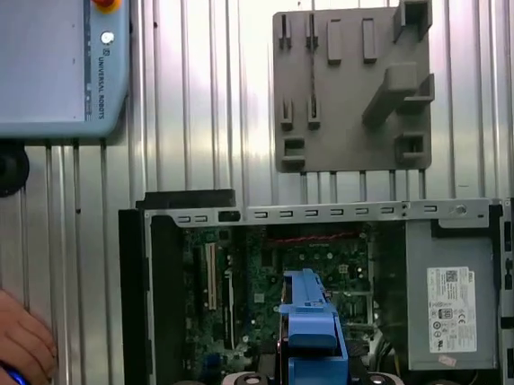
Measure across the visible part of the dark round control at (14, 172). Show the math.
Physical span ≈ 7.0 cm
Endpoints: (14, 144), (14, 193)
Span in the image = 193 − 144 = 49 px
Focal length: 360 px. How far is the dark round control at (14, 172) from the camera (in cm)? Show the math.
Depth = focal length × physical span / span in the image = 360 × 7.0 / 49 = 51.4 cm
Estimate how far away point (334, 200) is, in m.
0.481
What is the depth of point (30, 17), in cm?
46.4
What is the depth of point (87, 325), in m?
0.505
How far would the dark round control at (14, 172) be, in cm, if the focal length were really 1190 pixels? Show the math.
Depth = focal length × physical span / span in the image = 1190 × 7.0 / 49 = 170.0 cm
